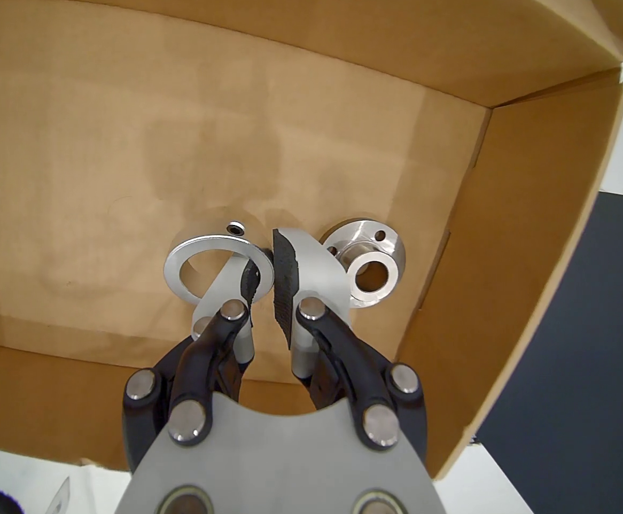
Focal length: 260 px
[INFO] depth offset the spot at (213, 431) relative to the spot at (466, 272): -89 mm
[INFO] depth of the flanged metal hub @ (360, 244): 144 mm
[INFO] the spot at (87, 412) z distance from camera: 124 mm
